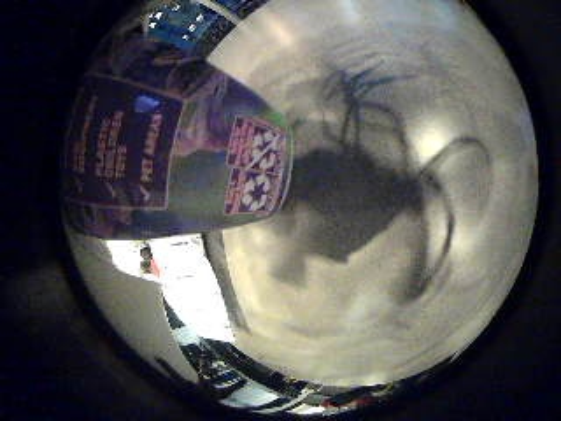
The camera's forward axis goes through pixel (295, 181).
[request] Please tell me the depth of the point at (340, 220) as seen from the camera. Measure in inches. Just the number.
[reply] 3
[request] What is the distance between the camera and the point at (290, 220)? Measure in inches. Just the number.
[reply] 3
[request] Given the point at (295, 132) and the point at (400, 149), return the one farther from the camera.
[reply] point at (295, 132)
[request] So is the point at (253, 239) further from the camera than 7 inches, would you say?
[reply] No.
[request] Tell me how far into the scene the point at (311, 209) sits, measured from the camera. Measure in inches. Just the number.
[reply] 3
